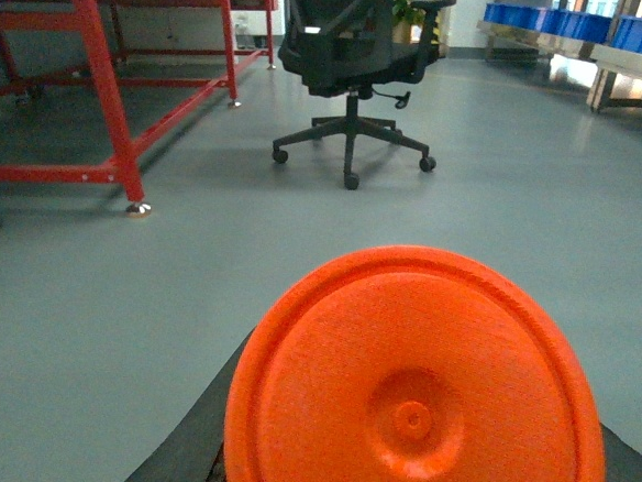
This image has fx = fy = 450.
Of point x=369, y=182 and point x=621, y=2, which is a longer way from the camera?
Point x=621, y=2

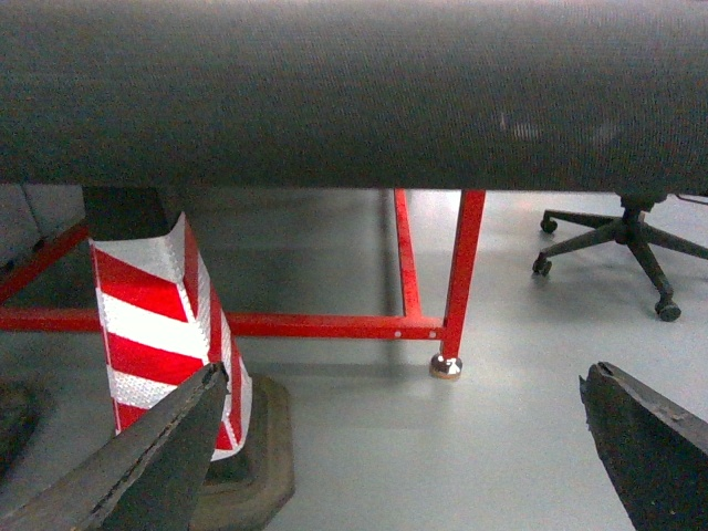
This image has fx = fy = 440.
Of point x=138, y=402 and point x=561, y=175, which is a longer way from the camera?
Point x=138, y=402

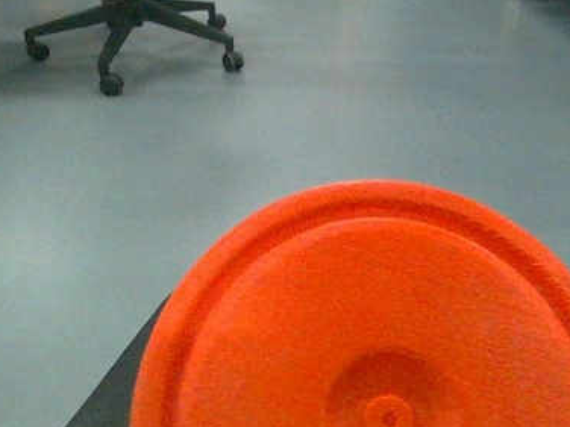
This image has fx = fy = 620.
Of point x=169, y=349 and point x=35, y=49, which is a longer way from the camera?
Point x=35, y=49

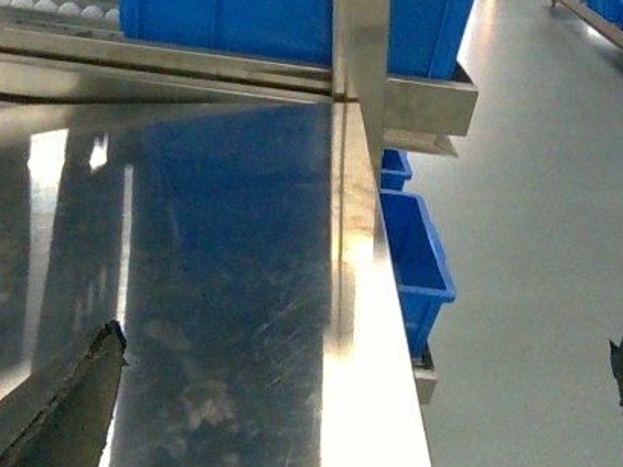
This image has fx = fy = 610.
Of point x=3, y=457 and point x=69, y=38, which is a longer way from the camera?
Point x=69, y=38

